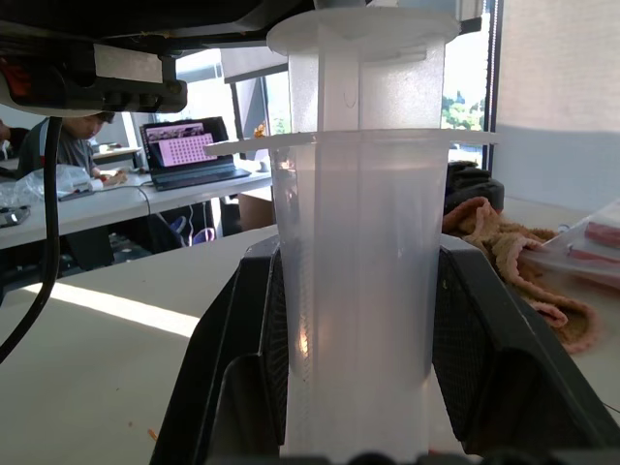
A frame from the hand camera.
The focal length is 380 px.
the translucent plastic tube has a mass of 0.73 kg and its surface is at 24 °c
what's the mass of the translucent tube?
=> 0.73 kg
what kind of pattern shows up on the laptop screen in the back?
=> a pink grid
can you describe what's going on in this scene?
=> a big translucent plastic syringe-like tube is held upright between two black gripper fingers over a pale table. a crumpled orange-brown cloth and a clear plastic bag sit off to the right. in the back, someone is leaning over a white desk near an open laptop, with bright windows behind.
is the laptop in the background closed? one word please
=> no
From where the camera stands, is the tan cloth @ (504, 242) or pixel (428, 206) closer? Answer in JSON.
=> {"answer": "pixel (428, 206)"}
